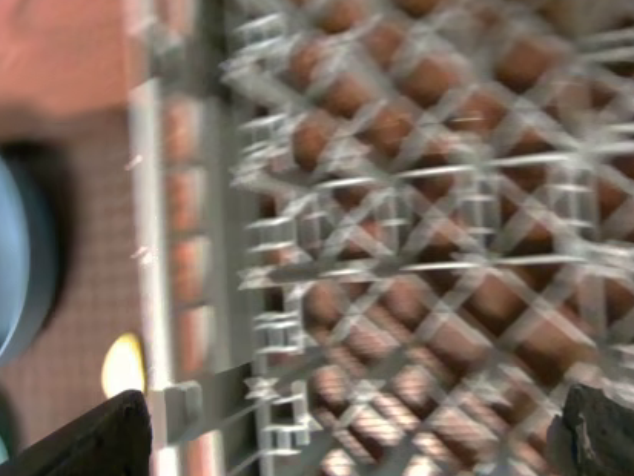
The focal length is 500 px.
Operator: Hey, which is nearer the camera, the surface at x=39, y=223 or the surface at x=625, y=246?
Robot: That would be the surface at x=625, y=246.
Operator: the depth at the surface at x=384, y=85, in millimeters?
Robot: Roughly 304 millimetres.
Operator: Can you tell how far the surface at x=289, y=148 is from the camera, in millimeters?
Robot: That's 328 millimetres.
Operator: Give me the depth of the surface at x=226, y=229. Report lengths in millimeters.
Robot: Roughly 307 millimetres from the viewpoint.
